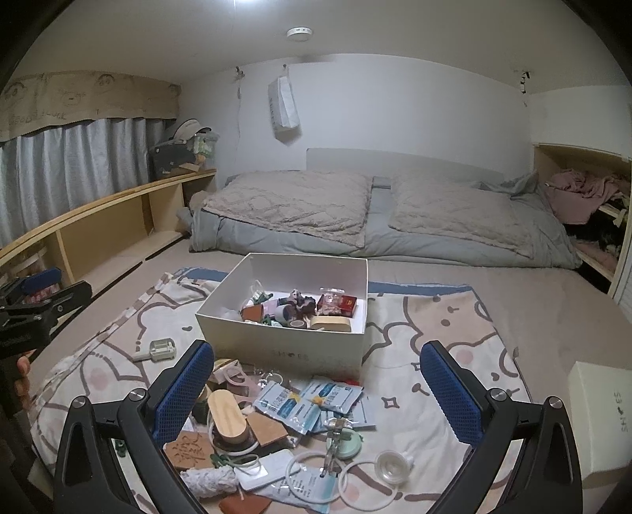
How far off is pixel (x=178, y=420) from whoever took this picture?
[1] 7.9 inches
[2] 2.6 inches
[3] 3.8 inches
[4] 5.5 inches

2

please estimate depth for the cloth at (x=435, y=328)
[1] 20.4 inches
[2] 38.2 inches

1

Give the depth of pixel (x=456, y=447) relative to the camera.
[1] 14.0 inches
[2] 9.8 inches
[3] 19.9 inches
[4] 6.9 inches

2

Between the carved wooden tile at (x=190, y=451) and the white shoebox at (x=277, y=340), which is at greater depth?
[1] the white shoebox
[2] the carved wooden tile

1

Is pixel (x=123, y=284) at a shallower depth than the oval wooden block at (x=227, y=411)?
[1] Yes
[2] No

2

Relative to the camera, is pixel (x=351, y=385) farther off than pixel (x=110, y=286)?
[1] No
[2] Yes

1

Let me know how far beyond pixel (x=438, y=362) pixel (x=499, y=373) sits along the viewing direction.
[1] 14.9 inches
[2] 10.5 inches

2

